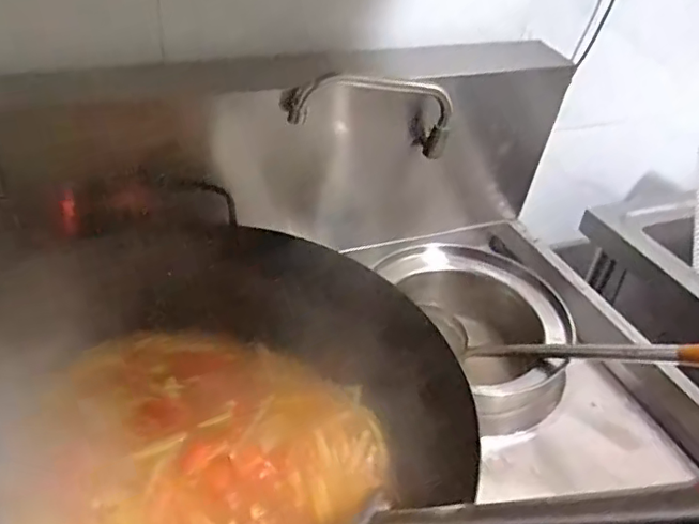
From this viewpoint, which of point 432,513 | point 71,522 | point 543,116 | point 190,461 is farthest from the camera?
point 543,116

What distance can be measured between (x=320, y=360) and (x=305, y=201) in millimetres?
521

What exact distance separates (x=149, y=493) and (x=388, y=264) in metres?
0.47

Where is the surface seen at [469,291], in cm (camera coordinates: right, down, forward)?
(19.8, 4.9, 103.7)

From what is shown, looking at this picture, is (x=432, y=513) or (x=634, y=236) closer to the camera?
(x=432, y=513)

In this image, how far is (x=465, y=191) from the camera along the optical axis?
1.31 meters

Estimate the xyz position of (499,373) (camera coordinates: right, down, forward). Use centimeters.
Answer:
(22.2, 16.6, 93.3)

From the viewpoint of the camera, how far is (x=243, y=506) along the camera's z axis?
23.98 inches

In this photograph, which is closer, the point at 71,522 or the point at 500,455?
the point at 71,522

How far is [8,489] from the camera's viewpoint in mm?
588

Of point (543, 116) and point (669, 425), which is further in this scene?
point (543, 116)

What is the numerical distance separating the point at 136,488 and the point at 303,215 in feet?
2.23

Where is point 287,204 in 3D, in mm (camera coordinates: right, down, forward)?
(-120, -111, 1194)

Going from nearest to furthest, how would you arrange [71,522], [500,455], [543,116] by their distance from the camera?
[71,522]
[500,455]
[543,116]

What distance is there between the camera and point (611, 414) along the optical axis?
2.968 feet

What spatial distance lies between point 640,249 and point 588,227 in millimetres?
147

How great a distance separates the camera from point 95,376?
698 mm

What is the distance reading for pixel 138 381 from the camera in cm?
70.4

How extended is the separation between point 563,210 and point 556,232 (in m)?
0.07

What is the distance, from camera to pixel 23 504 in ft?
1.89

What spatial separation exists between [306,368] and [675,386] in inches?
20.92

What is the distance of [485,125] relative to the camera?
3.949ft

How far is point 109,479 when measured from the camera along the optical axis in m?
0.61
